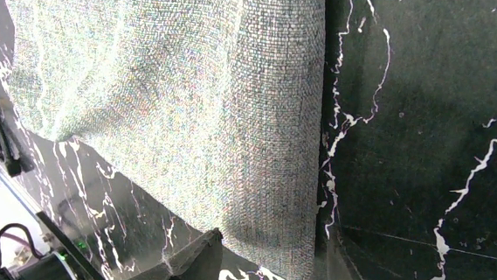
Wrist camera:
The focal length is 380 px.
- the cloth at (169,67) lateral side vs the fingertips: left
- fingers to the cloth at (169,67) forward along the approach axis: 6.0 cm
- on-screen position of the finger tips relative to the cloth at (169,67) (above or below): below
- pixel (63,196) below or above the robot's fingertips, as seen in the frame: above
